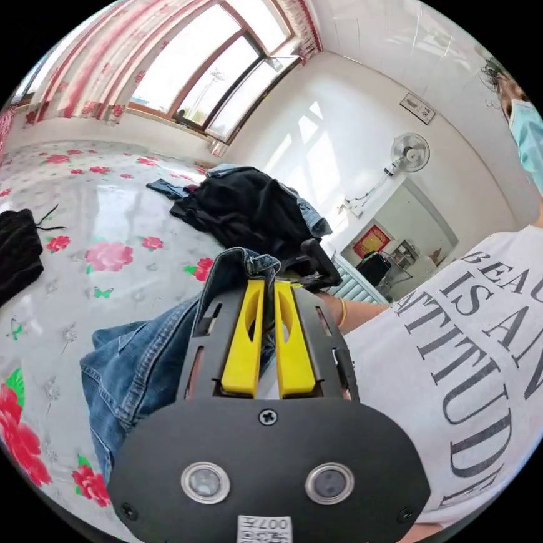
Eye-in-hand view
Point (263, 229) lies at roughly 86.8 centimetres from the camera.
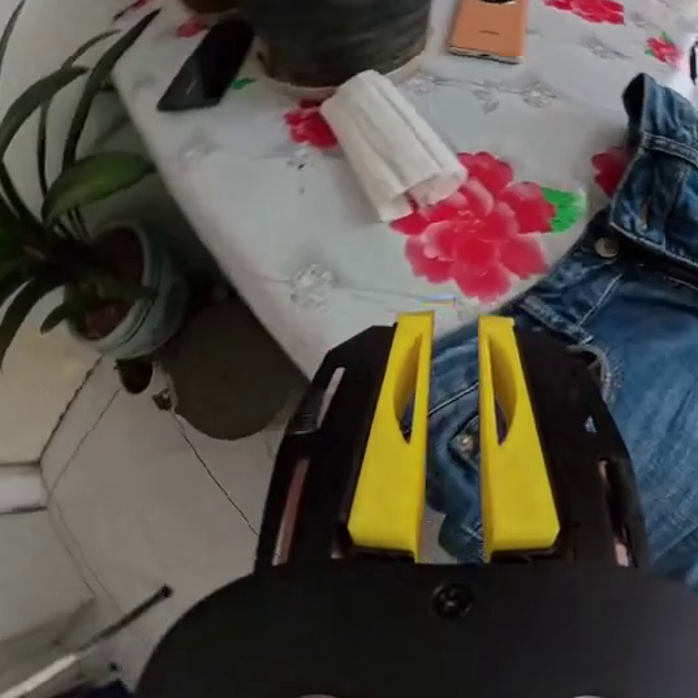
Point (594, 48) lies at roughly 30.1 centimetres from the camera.
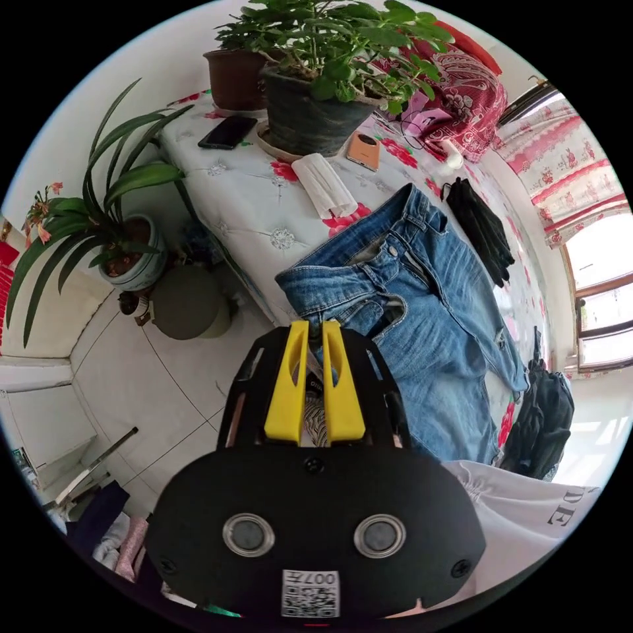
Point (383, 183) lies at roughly 39.5 centimetres from the camera.
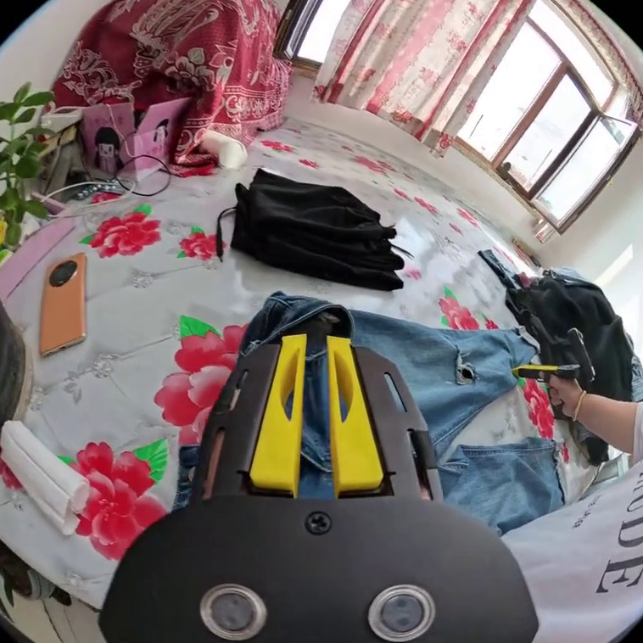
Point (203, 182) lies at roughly 58.3 centimetres from the camera.
